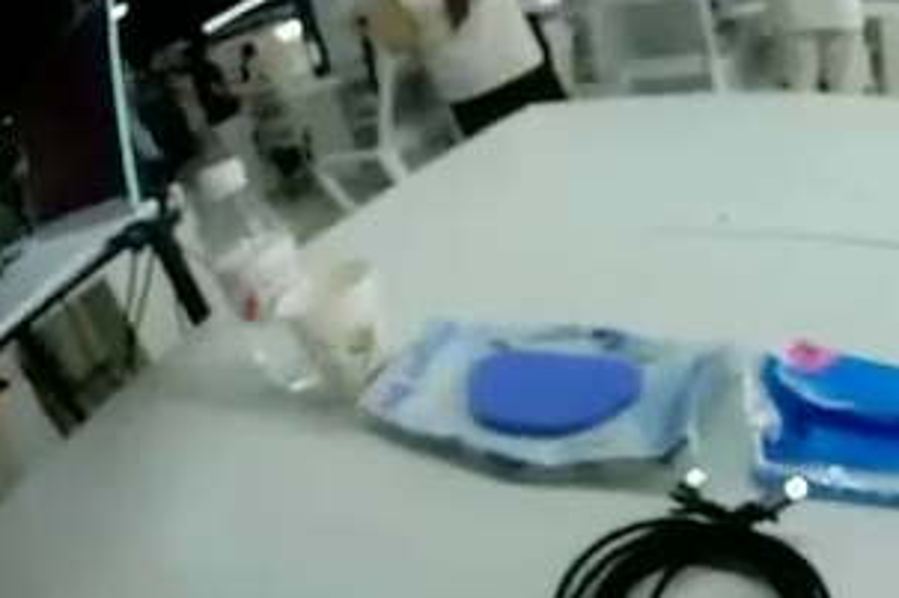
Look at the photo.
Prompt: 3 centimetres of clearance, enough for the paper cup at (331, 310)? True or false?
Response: false

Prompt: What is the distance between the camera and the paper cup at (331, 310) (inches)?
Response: 14.8 inches

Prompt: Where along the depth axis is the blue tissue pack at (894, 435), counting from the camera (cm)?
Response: 26.7 centimetres

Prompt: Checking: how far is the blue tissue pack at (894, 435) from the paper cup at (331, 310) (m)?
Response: 0.325 metres

